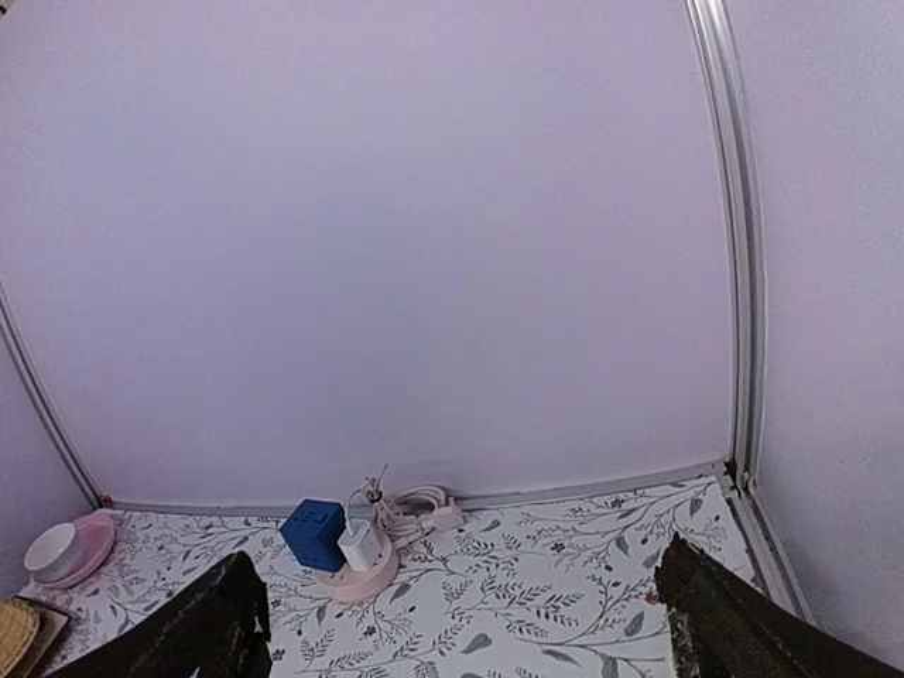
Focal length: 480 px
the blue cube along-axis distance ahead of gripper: 28cm
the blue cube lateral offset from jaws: left by 15cm
